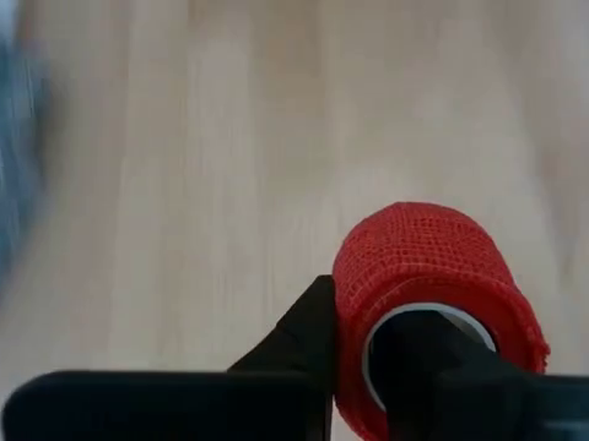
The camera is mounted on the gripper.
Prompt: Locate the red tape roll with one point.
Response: [435, 288]

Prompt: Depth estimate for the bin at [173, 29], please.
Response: The camera can't see the bin from here.

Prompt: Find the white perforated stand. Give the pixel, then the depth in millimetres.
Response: I'd need a view that shows the white perforated stand, and this one doesn't.

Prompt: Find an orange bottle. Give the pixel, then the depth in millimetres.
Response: I'd need a view that shows the orange bottle, and this one doesn't.

